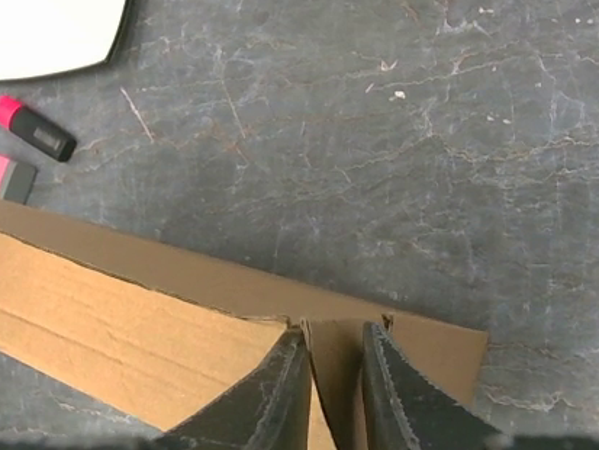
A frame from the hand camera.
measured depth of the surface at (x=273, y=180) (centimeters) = 41.4
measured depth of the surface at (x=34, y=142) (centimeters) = 52.4
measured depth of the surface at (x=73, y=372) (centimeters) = 23.0
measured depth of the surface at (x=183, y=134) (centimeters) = 46.2
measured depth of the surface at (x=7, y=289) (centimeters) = 25.0
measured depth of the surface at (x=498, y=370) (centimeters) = 31.8
